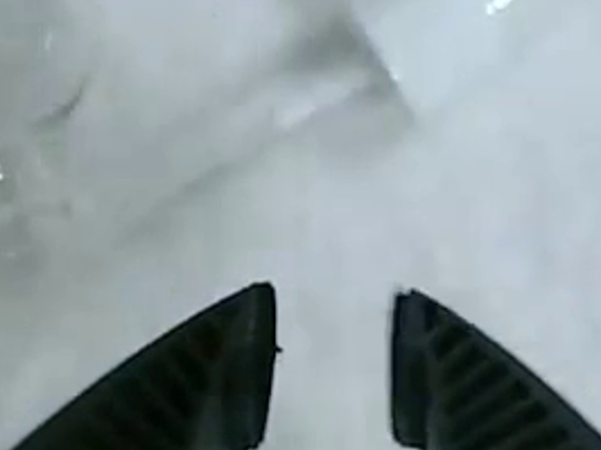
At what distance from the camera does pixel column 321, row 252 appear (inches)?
7.0 inches.
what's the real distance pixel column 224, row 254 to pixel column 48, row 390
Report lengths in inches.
1.5 inches.
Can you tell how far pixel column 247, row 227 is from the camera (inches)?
7.0 inches.
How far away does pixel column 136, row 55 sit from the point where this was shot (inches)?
7.0 inches.
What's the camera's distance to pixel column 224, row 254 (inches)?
7.1 inches.
